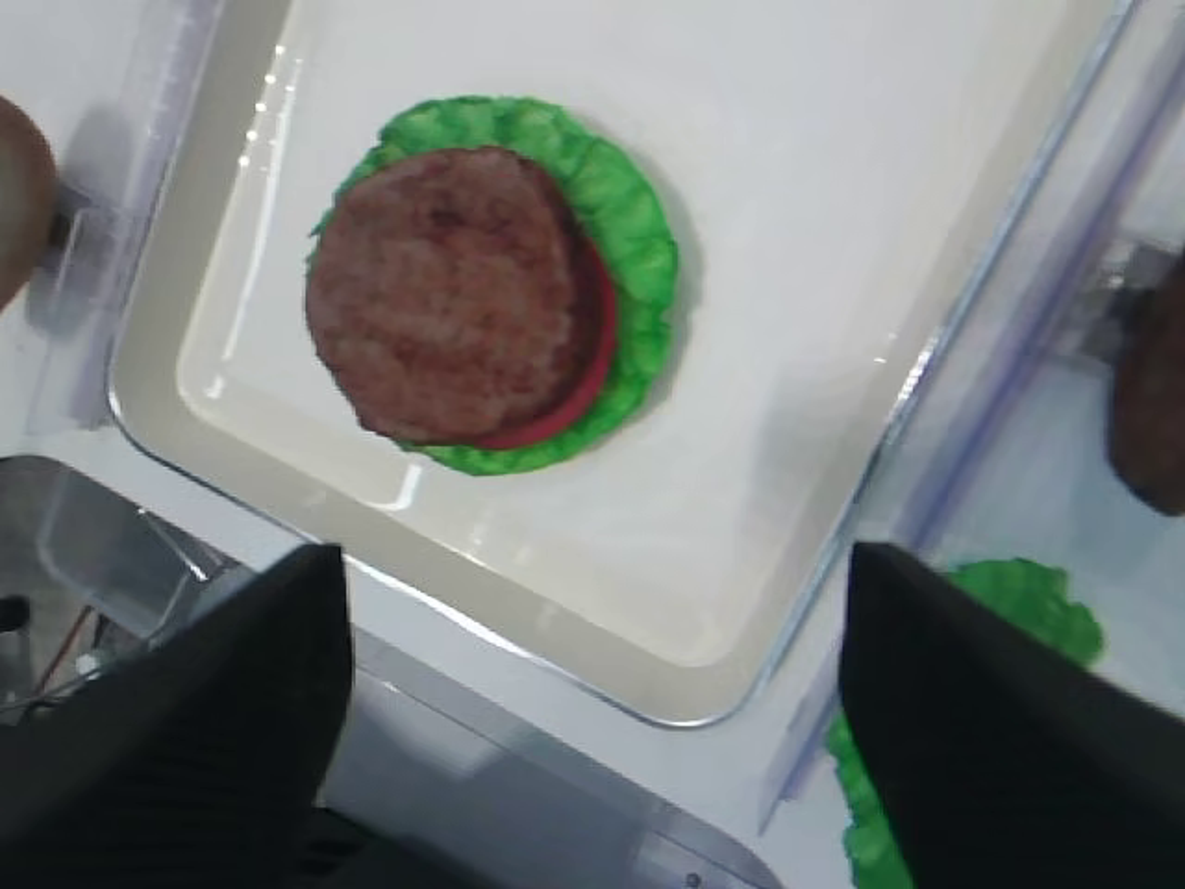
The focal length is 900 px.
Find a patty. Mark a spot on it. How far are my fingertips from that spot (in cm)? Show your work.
Where the fingertips would meet: pixel (594, 600), depth ≈ 12.2 cm
Patty: pixel (454, 306), depth ≈ 26.9 cm
Forward = object depth - fingertip depth = 26.9 - 12.2 = 14.7 cm
Right of the fingertips ≈ -4.2 cm
Down from the fingertips ≈ -5.8 cm
Total distance = √(forward² + right² + down²) = √(14.7² + (-4.2)² + (-5.8)²) = 16.4 cm
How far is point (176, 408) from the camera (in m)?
0.35
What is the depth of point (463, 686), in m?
0.35
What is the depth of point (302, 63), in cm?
31.6
